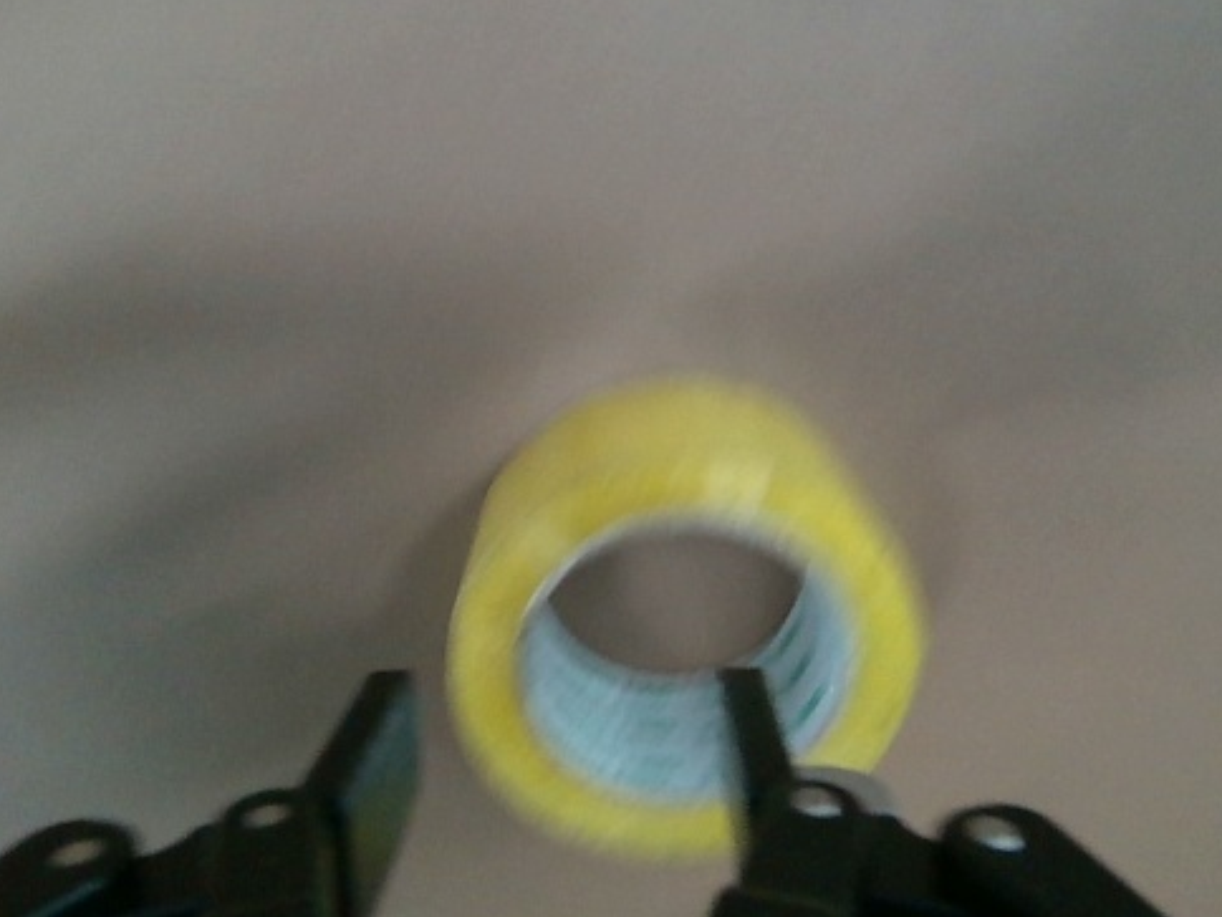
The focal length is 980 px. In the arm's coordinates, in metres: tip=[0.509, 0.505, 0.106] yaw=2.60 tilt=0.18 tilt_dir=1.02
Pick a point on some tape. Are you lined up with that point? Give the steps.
Tape: pixel (680, 481)
Going straight down, the gripper lands at: (580, 579)
Gap right in the picture ≈ 0.021 m
Gap up in the picture ≈ 0.021 m
Picture right, in the arm's axes = (cos(yaw), sin(yaw)) = (cos(2.60), sin(2.60)) = (-0.857, 0.516)
Picture up, in the arm's axes = (-sin(yaw), cos(yaw)) = (-0.516, -0.857)
Move = gap right × picture right + gap up × picture up = 0.021 × (-0.857, 0.516) + 0.021 × (-0.516, -0.857) = (-0.029, -0.007) m
Target = tip + move = (0.509, 0.505) + (-0.029, -0.007) = (0.480, 0.498) m
Length of the move = √((-0.029)² + (-0.007)²) = 0.030 m
Lined up (within 0.02 m)? 0.030 ≥ 0.02, so no
